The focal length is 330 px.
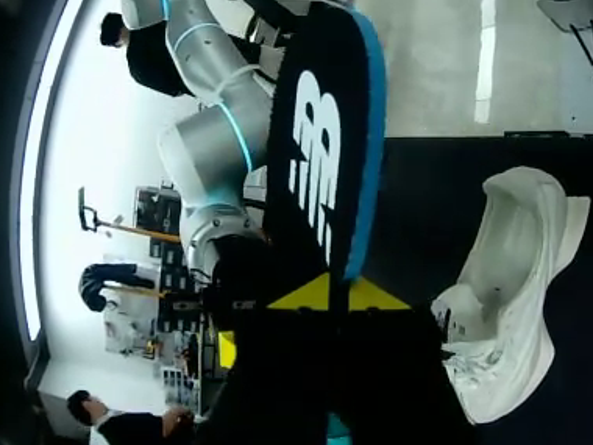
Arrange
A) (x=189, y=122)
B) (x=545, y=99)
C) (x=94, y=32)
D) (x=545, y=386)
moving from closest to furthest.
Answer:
(x=545, y=386) < (x=189, y=122) < (x=545, y=99) < (x=94, y=32)

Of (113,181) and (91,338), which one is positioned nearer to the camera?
(113,181)

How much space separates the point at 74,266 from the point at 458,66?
389.2 centimetres

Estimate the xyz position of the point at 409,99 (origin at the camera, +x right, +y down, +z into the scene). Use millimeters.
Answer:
(630, -678, 1666)

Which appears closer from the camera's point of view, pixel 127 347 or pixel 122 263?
pixel 122 263

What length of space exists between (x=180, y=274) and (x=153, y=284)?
0.288 metres

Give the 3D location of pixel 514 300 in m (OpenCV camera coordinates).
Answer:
(0.173, 0.073, 0.223)

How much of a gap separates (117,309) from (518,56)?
409.0cm

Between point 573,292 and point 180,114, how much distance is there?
10.593ft

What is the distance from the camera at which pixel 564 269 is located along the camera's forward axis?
10.12 inches

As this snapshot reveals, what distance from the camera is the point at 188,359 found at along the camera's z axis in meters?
3.452

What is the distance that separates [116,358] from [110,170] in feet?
7.556

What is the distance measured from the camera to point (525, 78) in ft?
3.120

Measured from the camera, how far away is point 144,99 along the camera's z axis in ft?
9.162

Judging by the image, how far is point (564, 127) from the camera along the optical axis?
749 mm

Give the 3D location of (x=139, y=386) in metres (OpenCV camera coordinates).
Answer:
(-2.078, 2.240, 3.599)

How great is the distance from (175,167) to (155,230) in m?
2.576

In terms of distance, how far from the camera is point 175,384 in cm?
358.8

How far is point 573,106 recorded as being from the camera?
0.704 m

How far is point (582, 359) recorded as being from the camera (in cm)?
21.7

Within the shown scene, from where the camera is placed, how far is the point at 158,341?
3.485 m

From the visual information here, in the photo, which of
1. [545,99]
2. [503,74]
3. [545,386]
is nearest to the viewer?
[545,386]

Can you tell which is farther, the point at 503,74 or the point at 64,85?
the point at 64,85
